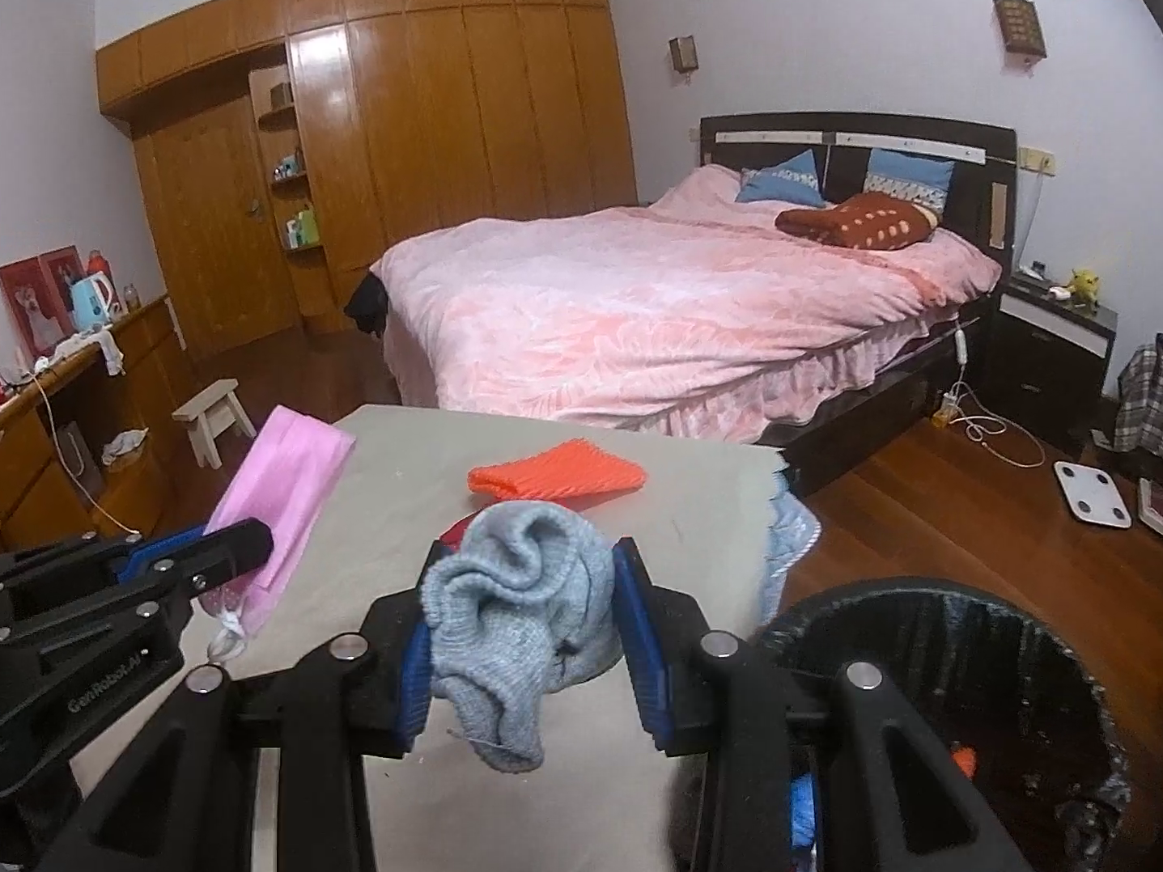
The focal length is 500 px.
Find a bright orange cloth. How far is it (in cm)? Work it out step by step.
Location: (574, 470)
Edges: (467, 482), (628, 461)
Apparent span = √((628 - 467)² + (482 - 461)²) = 162 px
Actual span ≈ 15.3 cm
Distance = focal length · actual span / apparent span = 500 · 15.3 / 162 = 47.2 cm
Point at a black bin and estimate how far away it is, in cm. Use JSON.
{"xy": [911, 620], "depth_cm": 28.1}
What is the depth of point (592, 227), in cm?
184.3
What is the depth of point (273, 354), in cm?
302.2
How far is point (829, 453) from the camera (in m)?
1.029
